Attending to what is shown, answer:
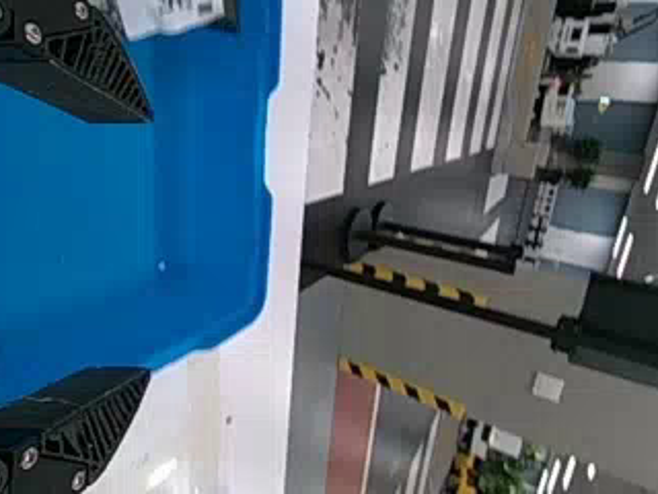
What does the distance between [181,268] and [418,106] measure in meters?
2.988

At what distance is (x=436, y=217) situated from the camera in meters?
4.293

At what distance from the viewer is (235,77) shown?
0.348 m

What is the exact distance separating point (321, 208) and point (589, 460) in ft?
5.926

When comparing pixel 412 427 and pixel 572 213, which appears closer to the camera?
pixel 412 427

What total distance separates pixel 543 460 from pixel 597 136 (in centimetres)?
742.1

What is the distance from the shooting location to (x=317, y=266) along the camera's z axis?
1.844m

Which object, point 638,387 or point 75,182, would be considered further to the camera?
point 638,387

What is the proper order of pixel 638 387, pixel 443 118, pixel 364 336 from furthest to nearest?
pixel 443 118, pixel 364 336, pixel 638 387

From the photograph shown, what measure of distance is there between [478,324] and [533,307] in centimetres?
29.2

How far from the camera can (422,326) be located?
99.79 inches

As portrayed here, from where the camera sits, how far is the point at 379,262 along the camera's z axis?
275.2 cm

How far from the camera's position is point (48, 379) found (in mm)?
266

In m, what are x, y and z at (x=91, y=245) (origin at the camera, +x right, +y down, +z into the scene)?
(-0.178, -0.001, 0.325)

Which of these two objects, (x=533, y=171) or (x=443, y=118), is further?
(x=533, y=171)

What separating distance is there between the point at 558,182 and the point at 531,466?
22.225ft

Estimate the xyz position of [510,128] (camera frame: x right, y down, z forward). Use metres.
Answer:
(2.610, -1.708, 6.481)

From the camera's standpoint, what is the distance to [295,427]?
2.548 metres

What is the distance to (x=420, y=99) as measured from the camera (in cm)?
310.7

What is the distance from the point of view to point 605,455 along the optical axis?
218.8 centimetres

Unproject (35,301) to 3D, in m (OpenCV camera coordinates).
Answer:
(-0.201, 0.037, 0.295)

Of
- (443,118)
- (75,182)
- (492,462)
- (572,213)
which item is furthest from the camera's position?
(572,213)

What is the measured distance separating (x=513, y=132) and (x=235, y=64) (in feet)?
22.851
